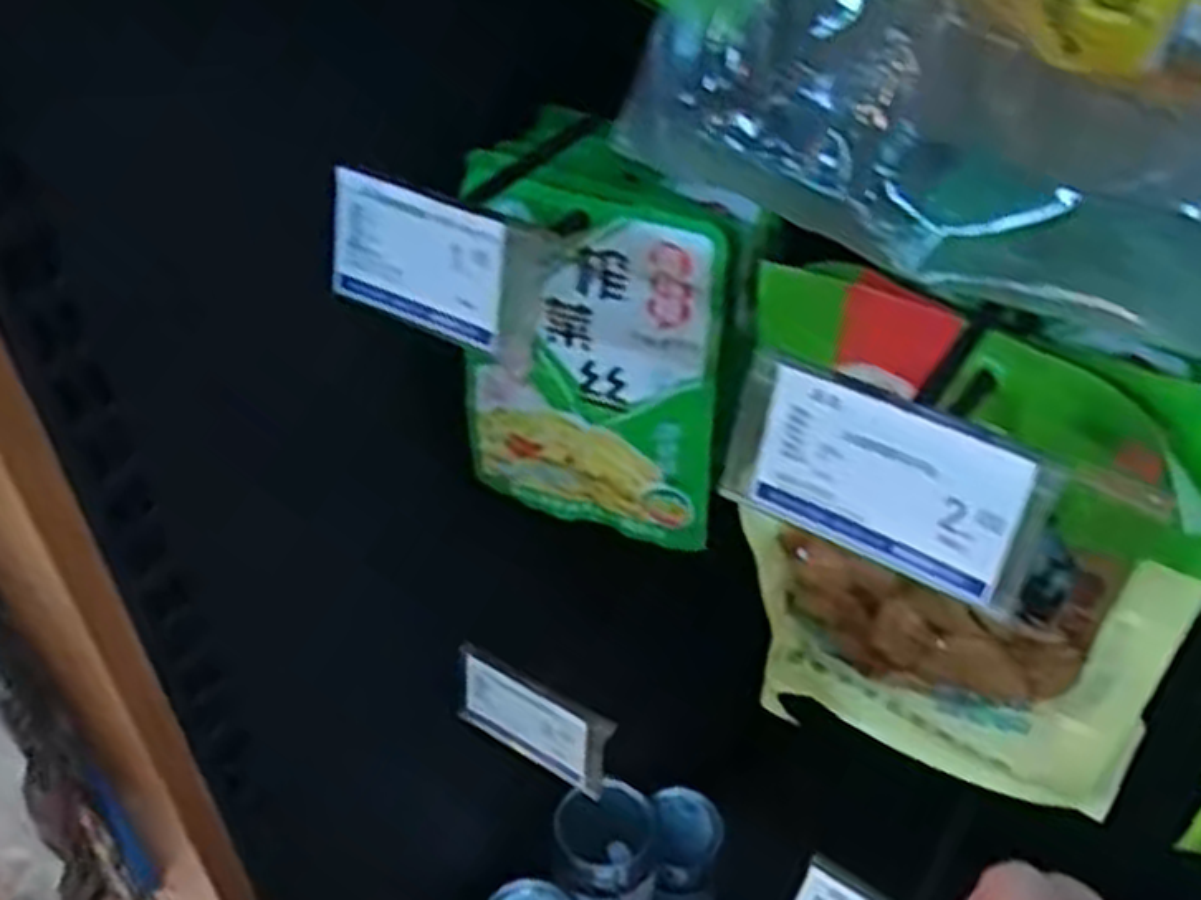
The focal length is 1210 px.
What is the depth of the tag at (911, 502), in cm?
29.7
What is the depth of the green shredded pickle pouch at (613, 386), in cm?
46.7
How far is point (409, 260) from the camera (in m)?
0.366
